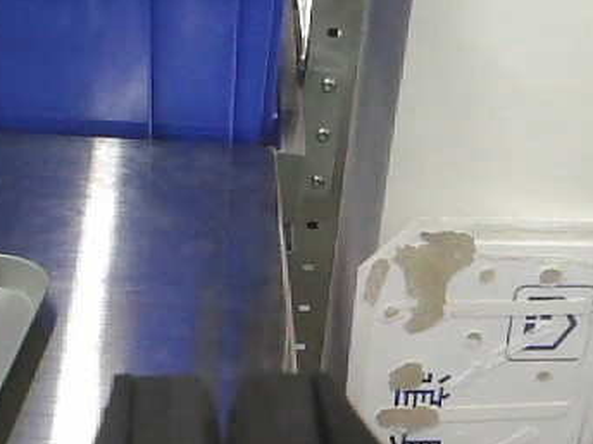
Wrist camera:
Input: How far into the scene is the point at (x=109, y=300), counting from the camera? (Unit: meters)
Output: From where the picture was taken, the point at (x=109, y=300) is about 0.443 m away.
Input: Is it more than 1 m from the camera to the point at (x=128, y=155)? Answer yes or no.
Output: No.
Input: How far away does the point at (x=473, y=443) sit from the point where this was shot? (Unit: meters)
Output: The estimated depth of the point at (x=473, y=443) from the camera is 1.022 m.
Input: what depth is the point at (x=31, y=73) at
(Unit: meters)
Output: From the lens, the point at (x=31, y=73) is about 0.632 m away.
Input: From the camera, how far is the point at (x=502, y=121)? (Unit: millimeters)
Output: The distance between the lens and the point at (x=502, y=121) is 882 mm.
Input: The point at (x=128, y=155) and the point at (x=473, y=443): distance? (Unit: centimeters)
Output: The vector from the point at (x=128, y=155) to the point at (x=473, y=443) has a length of 60.3 cm.
